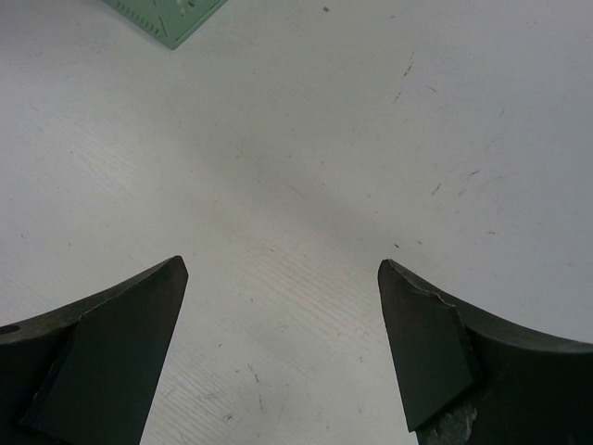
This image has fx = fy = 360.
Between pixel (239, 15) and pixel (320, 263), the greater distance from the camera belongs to pixel (239, 15).
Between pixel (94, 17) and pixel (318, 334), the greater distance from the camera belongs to pixel (94, 17).
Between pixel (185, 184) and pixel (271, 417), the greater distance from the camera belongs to pixel (185, 184).
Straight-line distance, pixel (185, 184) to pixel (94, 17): 8.4 in.
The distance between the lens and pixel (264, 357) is 11.4 in.
